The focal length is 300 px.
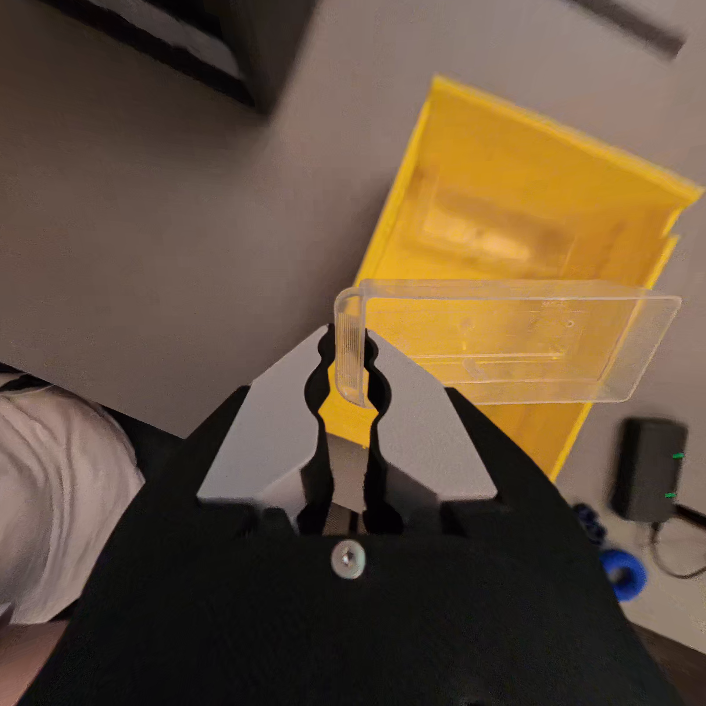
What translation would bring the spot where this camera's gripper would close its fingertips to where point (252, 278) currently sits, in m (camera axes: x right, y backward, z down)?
(-0.108, -0.168, -0.068)

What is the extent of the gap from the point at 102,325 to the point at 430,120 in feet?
1.259

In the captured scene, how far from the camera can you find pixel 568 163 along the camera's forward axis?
230 mm

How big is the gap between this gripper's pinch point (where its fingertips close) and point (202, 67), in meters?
0.307

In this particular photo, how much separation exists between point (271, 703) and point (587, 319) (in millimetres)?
201

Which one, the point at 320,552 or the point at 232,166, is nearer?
the point at 320,552

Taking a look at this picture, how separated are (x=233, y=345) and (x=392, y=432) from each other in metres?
0.292

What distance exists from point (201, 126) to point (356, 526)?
0.781m

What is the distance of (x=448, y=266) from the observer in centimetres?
32.0

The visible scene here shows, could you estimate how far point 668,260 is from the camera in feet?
1.098

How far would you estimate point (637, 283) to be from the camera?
22.8 centimetres

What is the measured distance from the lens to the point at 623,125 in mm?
304

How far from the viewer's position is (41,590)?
352 mm

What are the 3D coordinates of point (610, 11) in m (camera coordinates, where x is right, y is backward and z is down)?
(0.254, -0.291, -0.336)

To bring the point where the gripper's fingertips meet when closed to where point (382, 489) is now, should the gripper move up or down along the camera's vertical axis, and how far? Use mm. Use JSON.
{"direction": "down", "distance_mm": 47}

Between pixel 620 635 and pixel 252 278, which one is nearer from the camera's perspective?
pixel 620 635

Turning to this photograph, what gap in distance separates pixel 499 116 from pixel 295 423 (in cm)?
26.1

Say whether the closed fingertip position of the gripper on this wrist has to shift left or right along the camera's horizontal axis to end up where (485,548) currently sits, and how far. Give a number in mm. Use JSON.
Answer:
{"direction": "right", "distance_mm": 25}

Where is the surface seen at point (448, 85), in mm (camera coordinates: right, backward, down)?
(67, -207, -187)

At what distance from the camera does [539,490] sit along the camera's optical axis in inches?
2.56

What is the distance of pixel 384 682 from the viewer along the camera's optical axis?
38 millimetres

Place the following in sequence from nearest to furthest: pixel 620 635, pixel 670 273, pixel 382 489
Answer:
pixel 620 635, pixel 382 489, pixel 670 273

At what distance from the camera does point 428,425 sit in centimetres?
8.1

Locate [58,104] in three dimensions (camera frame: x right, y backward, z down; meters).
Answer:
(-0.297, -0.299, -0.250)

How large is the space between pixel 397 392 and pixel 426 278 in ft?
0.842

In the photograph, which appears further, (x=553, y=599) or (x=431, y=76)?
(x=431, y=76)

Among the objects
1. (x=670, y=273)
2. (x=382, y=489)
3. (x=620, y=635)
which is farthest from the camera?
(x=670, y=273)
